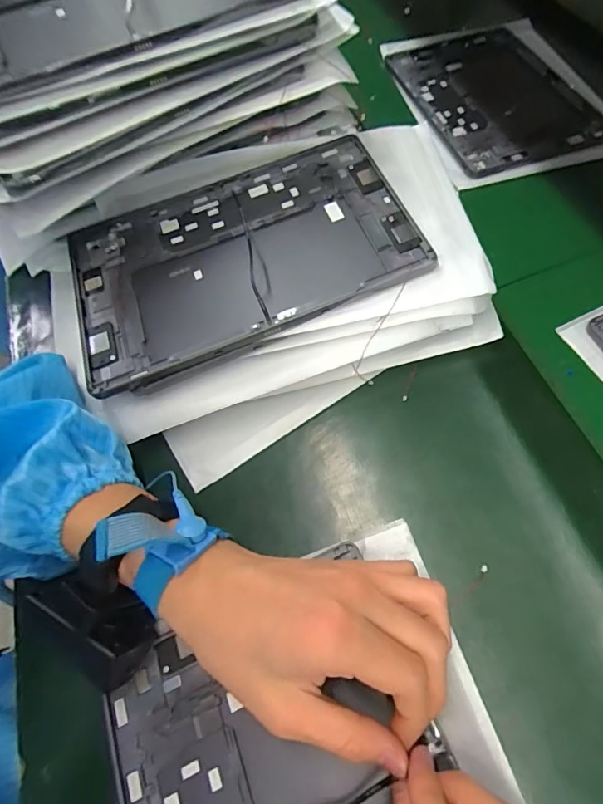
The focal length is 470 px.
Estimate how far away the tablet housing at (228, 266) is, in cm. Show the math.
Endpoints: (79, 328), (405, 209)
True span ≈ 26.8 cm
Span in the image = √((405 − 79)² + (328 − 209)²) = 347 px
Distance = focal length × true span ÷ span in the image = 470 × 26.8 ÷ 347 = 36.3 cm
